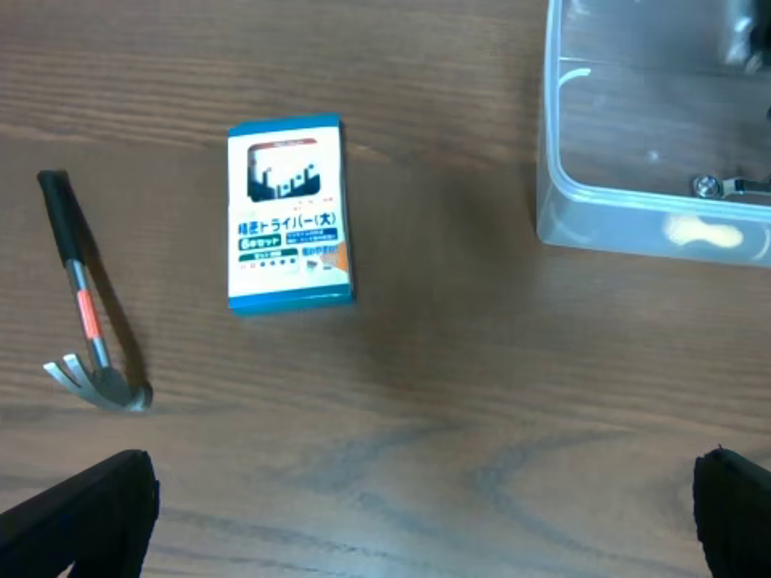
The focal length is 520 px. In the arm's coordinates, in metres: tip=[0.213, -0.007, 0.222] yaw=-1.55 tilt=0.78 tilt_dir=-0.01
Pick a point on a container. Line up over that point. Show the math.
Container: pixel (654, 111)
Where the gripper would land: (426, 467)
Offset right in the picture: about 0.169 m
Offset up in the picture: about 0.260 m
Picture right, in the arm's axes = (cos(yaw), sin(yaw)) = (cos(-1.55), sin(-1.55)) = (0.021, -1.000)
Picture up, in the arm's axes = (-sin(yaw), cos(yaw)) = (1.000, 0.021)
Move = offset right * picture right + offset up * picture up = 0.169 * (0.021, -1.000) + 0.260 * (1.000, 0.021) = (0.264, -0.164) m
Goal = tip + move = (0.213, -0.007) + (0.264, -0.164) = (0.477, -0.171) m
Distance to move = sqrt(0.264^2 + (-0.164)^2) = 0.311 m
Lined up before moving (within 0.02 m)? 0.311 >= 0.02, so no
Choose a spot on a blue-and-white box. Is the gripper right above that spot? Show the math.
Blue-and-white box: pixel (289, 257)
Where the gripper would land: (426, 467)
Offset right in the picture: about -0.089 m
Offset up in the picture: about 0.126 m
Picture right, in the arm's axes = (cos(yaw), sin(yaw)) = (cos(-1.55), sin(-1.55)) = (0.021, -1.000)
Picture up, in the arm's axes = (-sin(yaw), cos(yaw)) = (1.000, 0.021)
Move = offset right * picture right + offset up * picture up = -0.089 * (0.021, -1.000) + 0.126 * (1.000, 0.021) = (0.124, 0.092) m
Goal = tip + move = (0.213, -0.007) + (0.124, 0.092) = (0.337, 0.085) m
Distance to move = sqrt(0.124^2 + 0.092^2) = 0.154 m
Lined up (within 0.02 m)? 0.154 >= 0.02, so no
